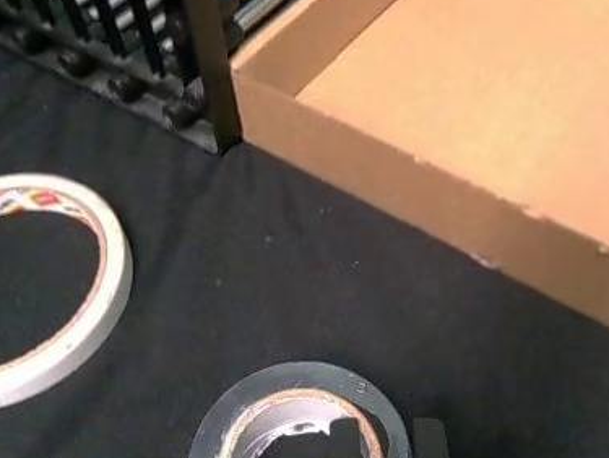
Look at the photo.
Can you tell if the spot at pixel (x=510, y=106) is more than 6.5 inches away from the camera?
Yep

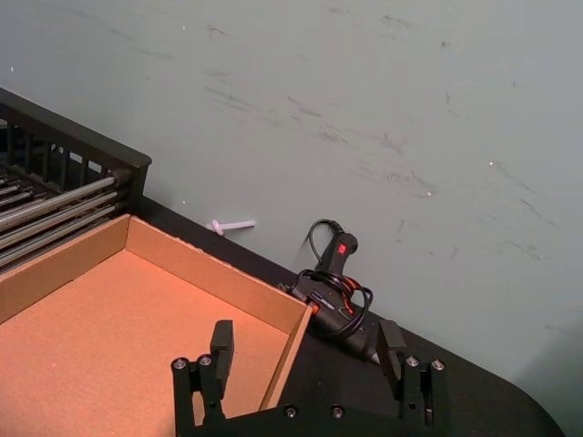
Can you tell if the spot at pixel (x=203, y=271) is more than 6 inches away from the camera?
Yep

